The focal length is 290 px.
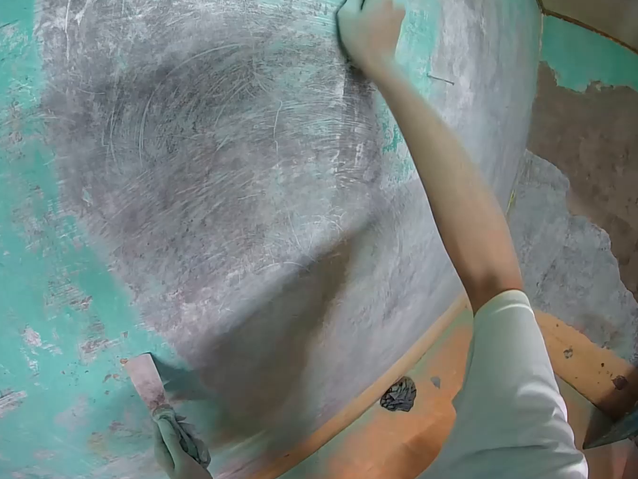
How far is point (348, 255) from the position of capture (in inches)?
21.23

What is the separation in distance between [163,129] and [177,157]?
32 millimetres

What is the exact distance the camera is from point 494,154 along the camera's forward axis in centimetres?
102.2

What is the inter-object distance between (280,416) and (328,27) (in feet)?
2.796

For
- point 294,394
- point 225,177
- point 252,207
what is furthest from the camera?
point 294,394

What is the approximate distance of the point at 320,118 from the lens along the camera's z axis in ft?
1.131

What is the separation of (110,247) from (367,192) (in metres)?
0.395

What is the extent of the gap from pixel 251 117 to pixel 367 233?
1.099 ft

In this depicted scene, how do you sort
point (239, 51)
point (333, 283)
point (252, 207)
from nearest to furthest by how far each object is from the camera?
point (239, 51)
point (252, 207)
point (333, 283)

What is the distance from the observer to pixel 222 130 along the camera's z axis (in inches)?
10.45

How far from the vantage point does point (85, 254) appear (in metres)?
0.213

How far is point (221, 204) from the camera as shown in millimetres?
304

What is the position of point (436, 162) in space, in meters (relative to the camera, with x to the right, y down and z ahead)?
(0.119, -0.078, 0.269)

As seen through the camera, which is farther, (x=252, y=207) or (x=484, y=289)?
(x=252, y=207)

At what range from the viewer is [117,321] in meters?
0.266

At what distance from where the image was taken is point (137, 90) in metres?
0.188

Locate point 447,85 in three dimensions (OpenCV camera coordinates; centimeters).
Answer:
(28.7, -33.7, 53.0)

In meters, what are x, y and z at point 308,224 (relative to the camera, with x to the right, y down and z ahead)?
(-0.015, -0.022, 0.423)

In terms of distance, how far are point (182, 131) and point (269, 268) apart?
231 mm

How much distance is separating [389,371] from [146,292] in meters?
1.349

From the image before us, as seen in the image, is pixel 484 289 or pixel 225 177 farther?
pixel 225 177

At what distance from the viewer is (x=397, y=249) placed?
685 millimetres
